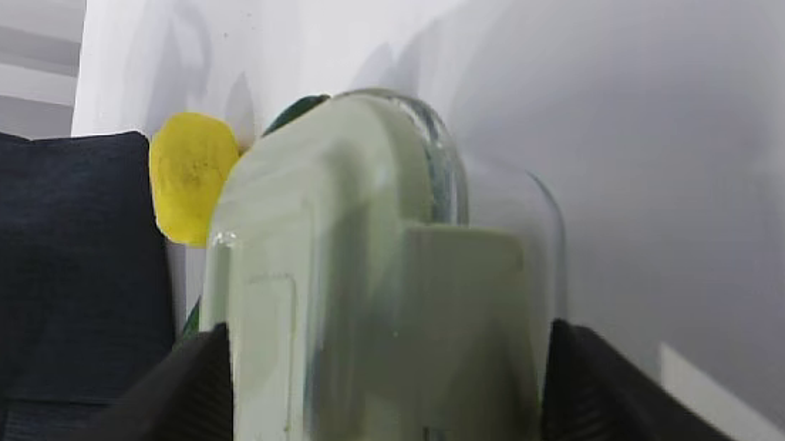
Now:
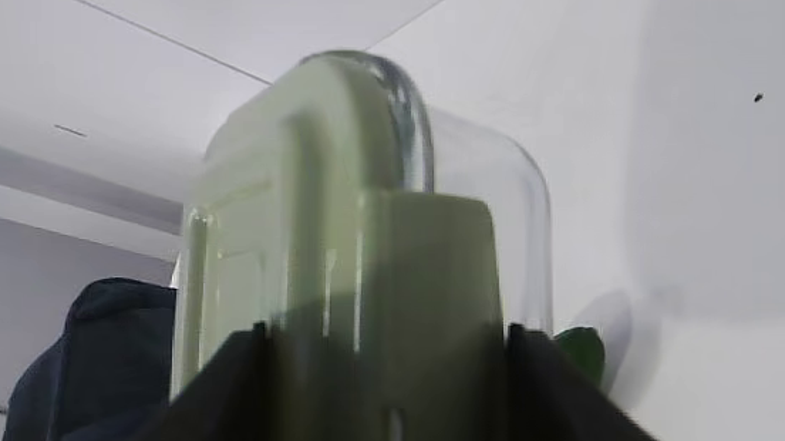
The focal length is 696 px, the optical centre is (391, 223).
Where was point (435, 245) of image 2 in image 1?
moved
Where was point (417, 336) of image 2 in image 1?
moved
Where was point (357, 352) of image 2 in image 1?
moved
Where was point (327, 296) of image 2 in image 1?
moved
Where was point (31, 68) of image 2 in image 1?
out of view
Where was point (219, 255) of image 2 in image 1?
moved
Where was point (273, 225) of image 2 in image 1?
moved
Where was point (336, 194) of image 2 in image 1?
moved
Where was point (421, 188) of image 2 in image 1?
moved
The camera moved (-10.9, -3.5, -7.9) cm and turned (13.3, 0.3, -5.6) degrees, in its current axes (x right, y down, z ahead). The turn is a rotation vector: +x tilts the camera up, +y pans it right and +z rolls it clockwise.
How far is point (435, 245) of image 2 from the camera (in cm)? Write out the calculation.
Same point in image 1: it moved, so can't triangulate
Estimated depth: about 10.7 cm
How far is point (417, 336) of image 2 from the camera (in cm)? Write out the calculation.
Same point in image 1: it moved, so can't triangulate
Estimated depth: about 10.3 cm
